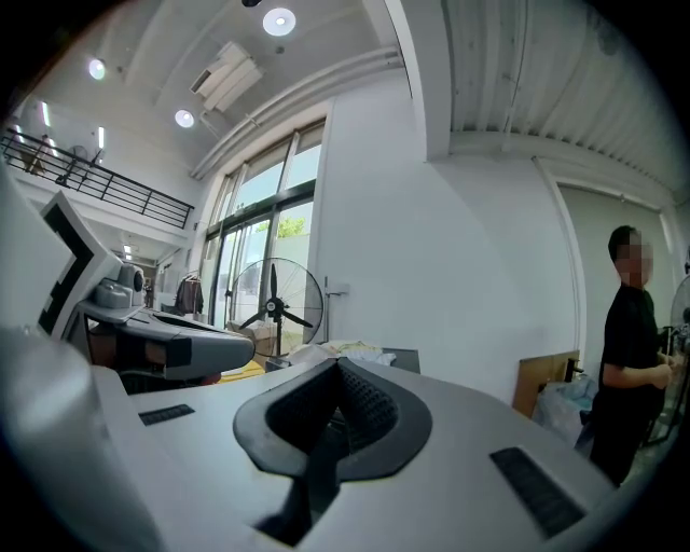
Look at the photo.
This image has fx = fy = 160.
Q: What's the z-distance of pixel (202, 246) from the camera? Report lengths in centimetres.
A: 290 cm
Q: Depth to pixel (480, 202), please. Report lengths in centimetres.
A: 98 cm
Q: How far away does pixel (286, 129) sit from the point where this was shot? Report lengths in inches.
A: 96 in
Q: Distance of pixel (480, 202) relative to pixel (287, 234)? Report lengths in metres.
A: 2.05 m
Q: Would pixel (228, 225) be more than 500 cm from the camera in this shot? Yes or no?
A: no
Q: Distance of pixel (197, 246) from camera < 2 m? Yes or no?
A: no
